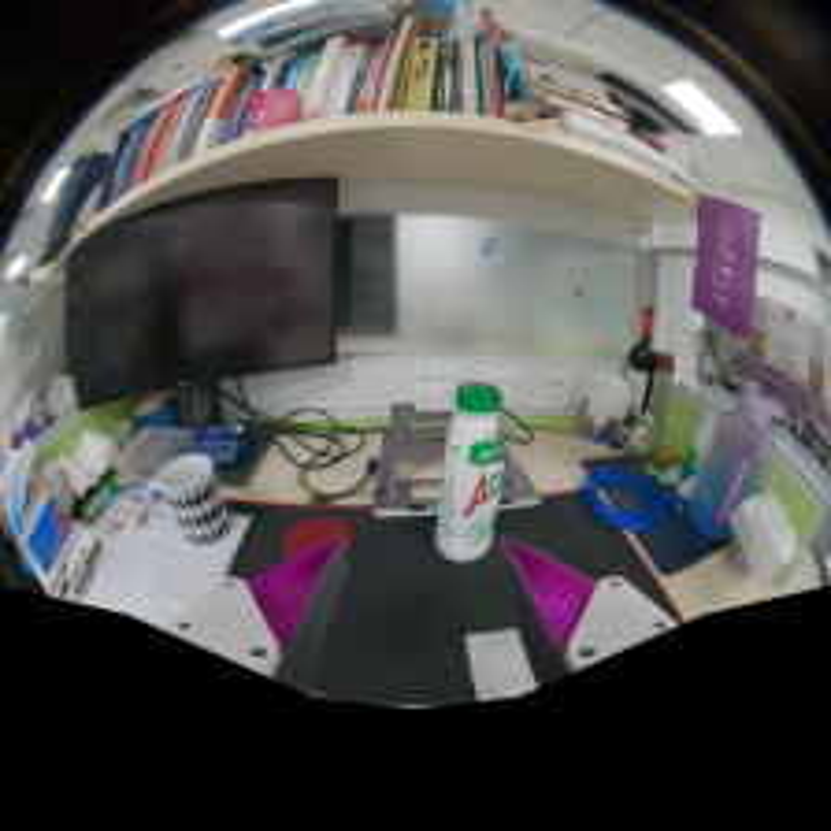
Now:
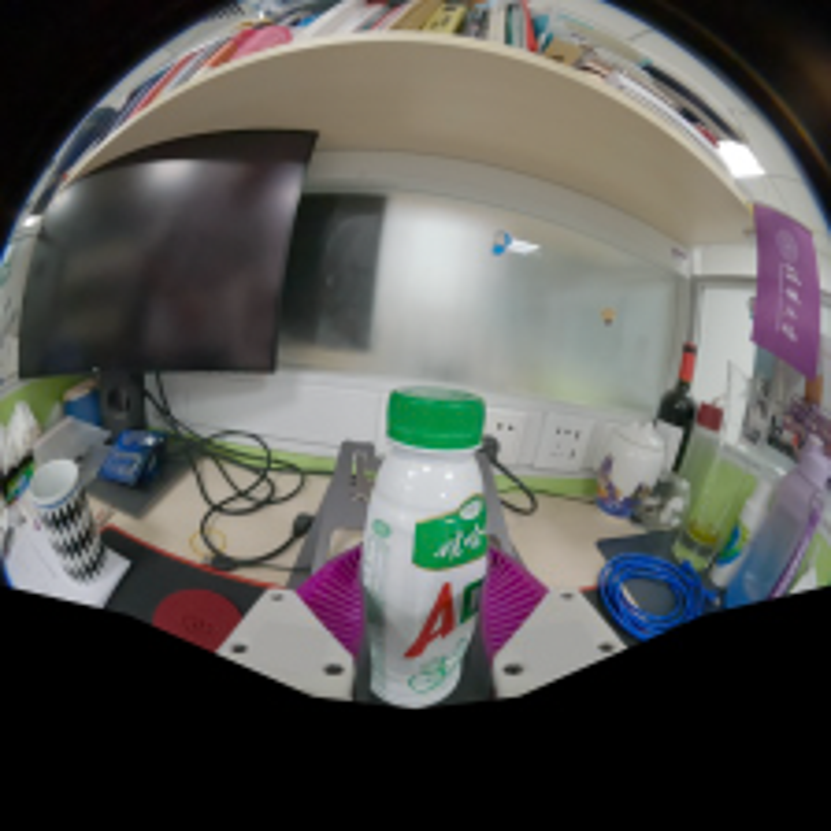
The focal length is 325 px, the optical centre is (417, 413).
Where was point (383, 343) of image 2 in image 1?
[408, 328]
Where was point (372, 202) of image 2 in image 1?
[383, 221]
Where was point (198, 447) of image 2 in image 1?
[274, 427]
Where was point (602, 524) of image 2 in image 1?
[586, 449]
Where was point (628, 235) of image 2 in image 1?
[593, 220]
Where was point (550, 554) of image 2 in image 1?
[545, 470]
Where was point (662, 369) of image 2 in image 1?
[631, 324]
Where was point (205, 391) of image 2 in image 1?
[275, 382]
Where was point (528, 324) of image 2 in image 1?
[515, 303]
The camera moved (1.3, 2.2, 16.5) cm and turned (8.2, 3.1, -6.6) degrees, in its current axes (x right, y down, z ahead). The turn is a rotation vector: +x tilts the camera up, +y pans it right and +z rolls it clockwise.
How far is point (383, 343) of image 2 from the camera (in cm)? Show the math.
Match in image 1: (408, 328)
Lens distortion: small
With the camera's turn undone = (408, 328) rotated by (-8.2, -3.1, 6.6) degrees = (398, 375)
Disparity in y = 375 - 343 = 32 px
Pixels from centre = 375 - 413 = -38 px
Depth = (focal length * move down - pixels from centre * move ahead) / disparity = (325 * 2.2 - (-38) * 16.5) / 32 = (715 - (-627)) / 32 = 1342 / 32 = 41.9 cm
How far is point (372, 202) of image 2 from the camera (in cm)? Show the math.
Match in image 1: (383, 221)
Lens distortion: too large to triangulate
Depth ~ 35.9 cm
